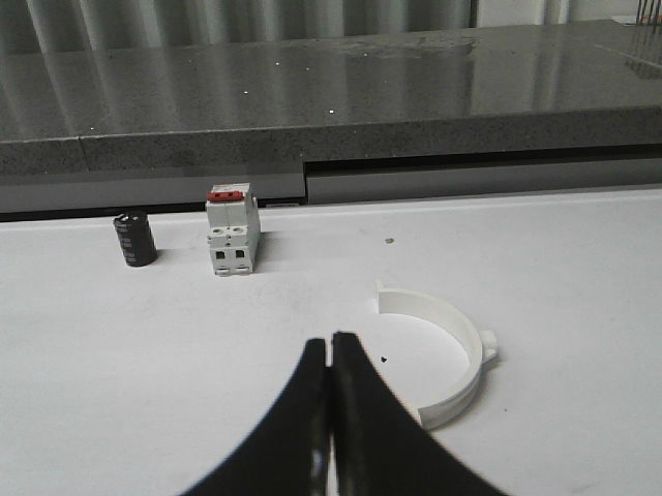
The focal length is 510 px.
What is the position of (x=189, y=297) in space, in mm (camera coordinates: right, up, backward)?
(-120, -53, -444)

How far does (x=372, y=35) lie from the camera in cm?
103.3

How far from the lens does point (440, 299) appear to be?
1.375ft

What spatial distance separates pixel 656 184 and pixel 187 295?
530 millimetres

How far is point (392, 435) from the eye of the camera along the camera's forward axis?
0.243 ft

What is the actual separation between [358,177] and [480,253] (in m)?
0.17

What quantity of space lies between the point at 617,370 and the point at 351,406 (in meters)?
0.33

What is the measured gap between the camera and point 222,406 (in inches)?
13.14

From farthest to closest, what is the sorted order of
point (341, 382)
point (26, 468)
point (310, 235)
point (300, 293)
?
point (310, 235) → point (300, 293) → point (26, 468) → point (341, 382)

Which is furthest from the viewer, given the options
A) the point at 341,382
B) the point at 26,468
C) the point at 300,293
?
the point at 300,293

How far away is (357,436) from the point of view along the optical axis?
0.08 meters

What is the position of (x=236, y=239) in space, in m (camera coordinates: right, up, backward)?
(-0.081, -0.003, -0.450)

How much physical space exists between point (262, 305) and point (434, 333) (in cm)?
14.3

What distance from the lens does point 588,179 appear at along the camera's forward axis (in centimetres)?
59.2

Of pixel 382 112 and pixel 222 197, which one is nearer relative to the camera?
pixel 222 197

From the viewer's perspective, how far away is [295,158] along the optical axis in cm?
55.6

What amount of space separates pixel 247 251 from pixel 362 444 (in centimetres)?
39.2

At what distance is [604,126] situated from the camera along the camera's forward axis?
21.35 inches

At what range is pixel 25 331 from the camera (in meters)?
0.42

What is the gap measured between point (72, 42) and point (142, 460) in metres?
1.01

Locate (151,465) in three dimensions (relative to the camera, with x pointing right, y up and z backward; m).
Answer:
(-0.102, -0.133, -0.298)

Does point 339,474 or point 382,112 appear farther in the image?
point 382,112

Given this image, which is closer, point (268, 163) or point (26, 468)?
point (26, 468)
